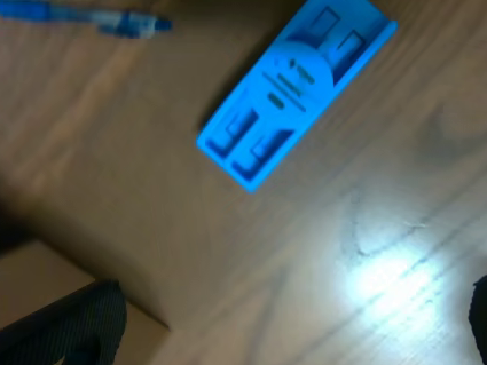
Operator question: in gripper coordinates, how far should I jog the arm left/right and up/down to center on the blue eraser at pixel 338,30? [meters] 0.028 to the right and 0.054 up
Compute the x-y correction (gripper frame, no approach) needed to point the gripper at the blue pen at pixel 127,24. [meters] 0.115 to the left and 0.057 up
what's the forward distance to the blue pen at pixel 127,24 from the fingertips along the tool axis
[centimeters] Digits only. 19.9
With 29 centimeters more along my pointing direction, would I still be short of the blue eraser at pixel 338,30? nope
